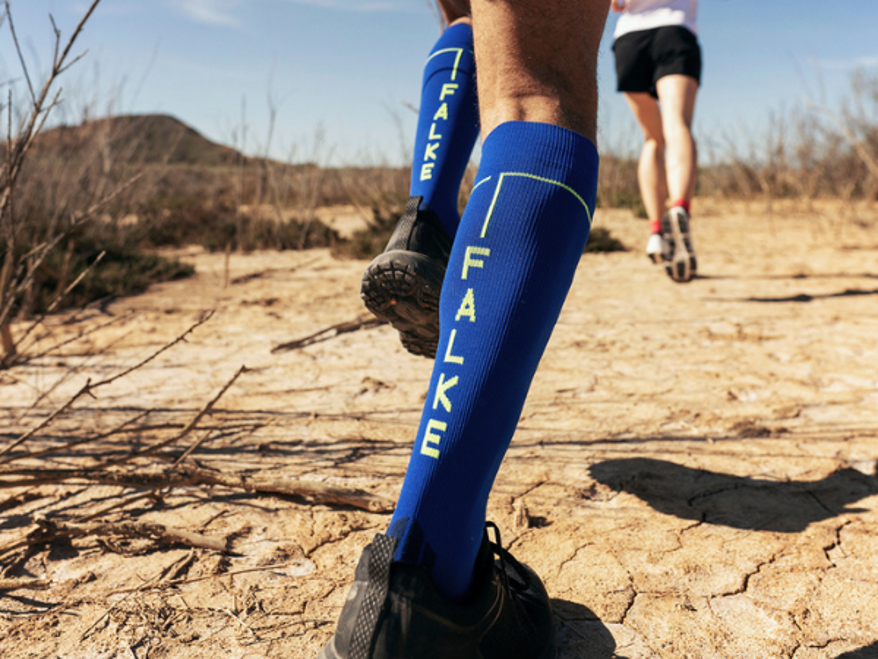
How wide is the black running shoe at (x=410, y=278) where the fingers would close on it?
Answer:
92 millimetres
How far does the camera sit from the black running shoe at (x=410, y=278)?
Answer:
1038 millimetres
